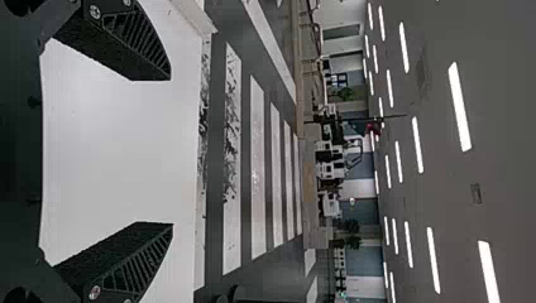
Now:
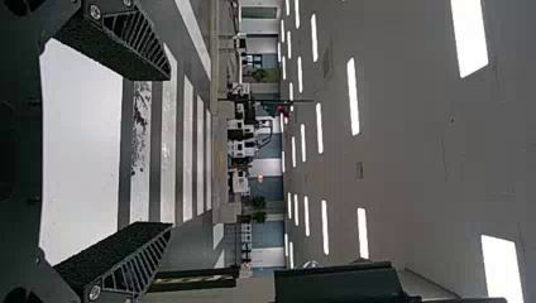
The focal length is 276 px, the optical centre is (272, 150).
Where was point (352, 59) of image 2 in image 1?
[454, 65]
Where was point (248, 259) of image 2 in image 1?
[343, 287]
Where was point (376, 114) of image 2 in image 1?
[494, 124]
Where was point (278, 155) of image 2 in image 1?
[371, 176]
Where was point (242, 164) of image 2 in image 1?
[332, 186]
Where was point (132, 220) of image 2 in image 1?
[225, 246]
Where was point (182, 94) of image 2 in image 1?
[269, 121]
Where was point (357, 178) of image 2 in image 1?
[473, 203]
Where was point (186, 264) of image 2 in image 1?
[278, 291]
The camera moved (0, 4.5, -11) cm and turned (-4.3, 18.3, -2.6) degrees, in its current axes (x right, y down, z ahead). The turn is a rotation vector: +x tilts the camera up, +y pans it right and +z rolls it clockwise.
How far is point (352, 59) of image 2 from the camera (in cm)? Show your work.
In image 1: (454, 65)
Lens distortion: small
Corrected for the turn = (454, 65) rotated by (4.3, -18.3, 2.6) degrees = (353, 61)
Disparity in y = 61 - 59 = 2 px, too small to triangulate
Depth by eye ≈ 459.8 cm
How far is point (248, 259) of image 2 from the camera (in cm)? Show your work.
In image 1: (343, 287)
Lens distortion: small
Corrected for the turn = (343, 287) rotated by (4.3, -18.3, 2.6) degrees = (247, 260)
Disparity in x = 247 - 248 = -1 px, too small to triangulate
Depth by eye ≈ 1438.1 cm
